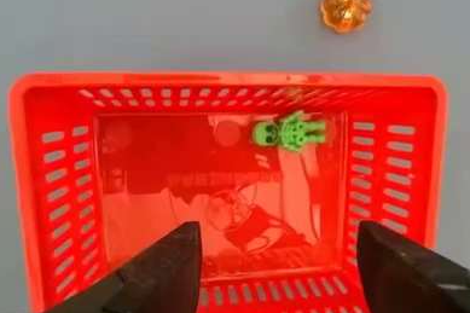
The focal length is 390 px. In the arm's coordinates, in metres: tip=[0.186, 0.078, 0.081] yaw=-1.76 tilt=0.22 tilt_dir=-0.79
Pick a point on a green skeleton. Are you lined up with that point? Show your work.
Green skeleton: pixel (289, 133)
Where the gripper would land: (245, 180)
Gap right in the image ≈ 0.020 m
Gap up in the image ≈ 0.024 m
Image right, in the arm's axes = (cos(yaw), sin(yaw)) = (cos(-1.76), sin(-1.76)) = (-0.188, -0.982)
Image up, in the arm's axes = (-sin(yaw), cos(yaw)) = (0.982, -0.188)
Move = gap right * image right + gap up * image up = 0.020 * (-0.188, -0.982) + 0.024 * (0.982, -0.188) = (0.020, -0.024) m
Goal = tip + move = (0.186, 0.078) + (0.020, -0.024) = (0.206, 0.054) m
Distance to move = sqrt(0.020^2 + (-0.024)^2) = 0.031 m
Lined up (within 0.02 m)? 0.031 >= 0.02, so no
